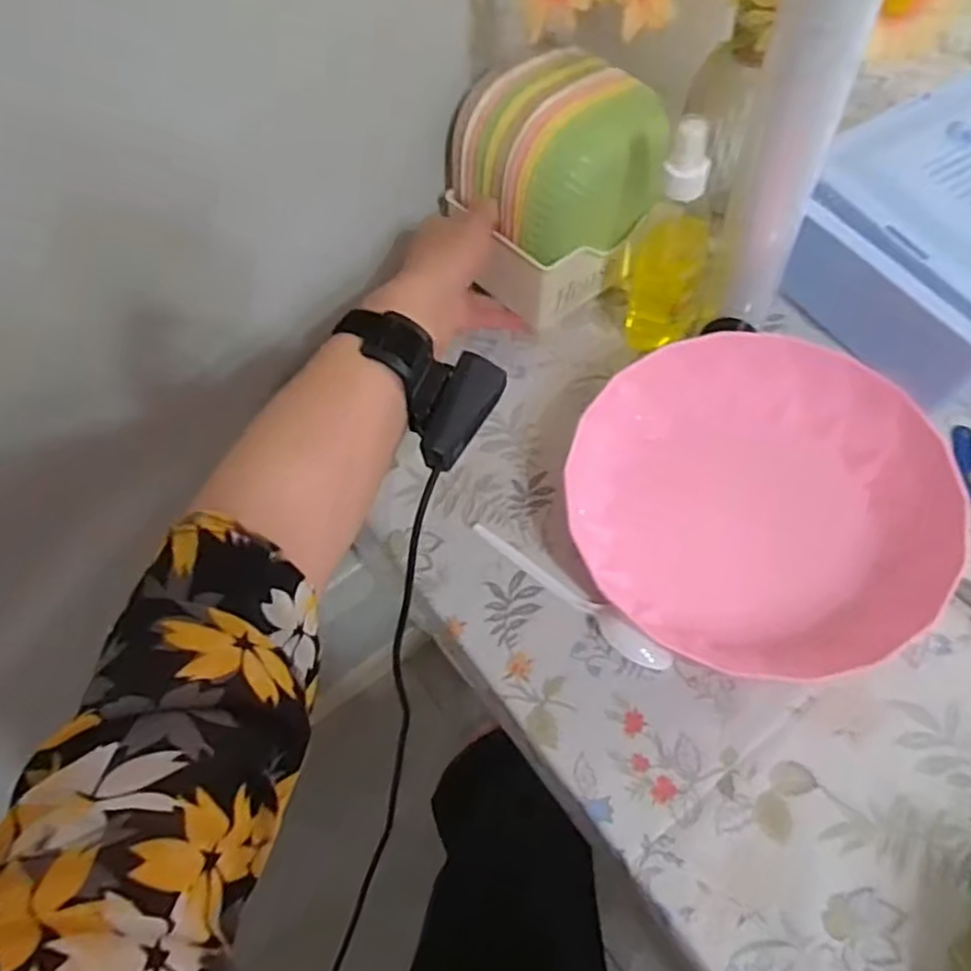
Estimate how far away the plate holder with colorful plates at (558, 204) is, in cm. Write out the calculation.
Edges: (553, 47), (553, 323)
Actual size ≈ 20.6 cm
Size in pixels = 323 − 47 = 276 px
Focal length ≈ 730 px
Depth = focal length × actual size ÷ size in pixels = 730 × 20.6 ÷ 276 = 54.5 cm
